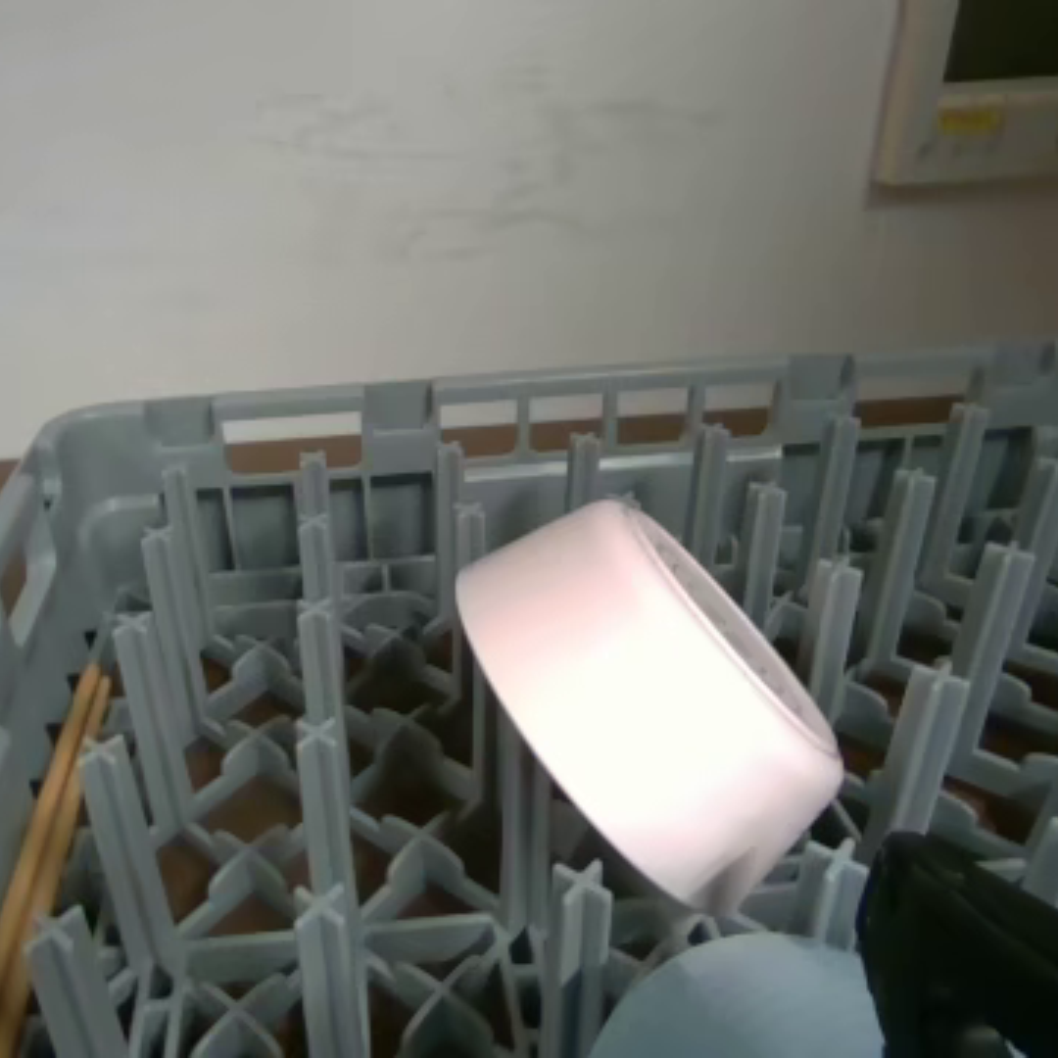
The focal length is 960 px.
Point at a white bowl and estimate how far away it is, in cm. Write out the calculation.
Location: (653, 700)
Endpoints: (515, 541), (783, 854)
Size in the image = sqrt((783 - 515)^2 + (854 - 541)^2) = 412 px
Actual size ≈ 10.1 cm
Depth = focal length * actual size / size in the image = 960 * 10.1 / 412 = 23.5 cm
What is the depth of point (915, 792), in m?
0.264
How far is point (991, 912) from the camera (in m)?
0.075
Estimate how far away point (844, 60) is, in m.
0.549
